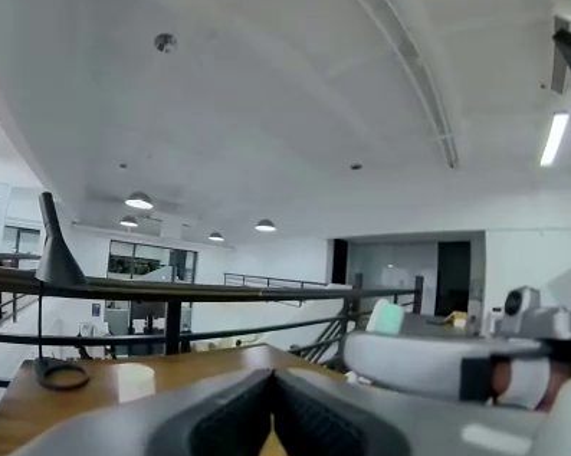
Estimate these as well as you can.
[INFO] point x=104, y=321 depth: 5.1 m
[INFO] point x=187, y=124 to point x=154, y=122 straight line: 0.6 m
[INFO] distance camera to point x=252, y=276: 6.5 m
[INFO] range to point x=240, y=151: 4.2 m
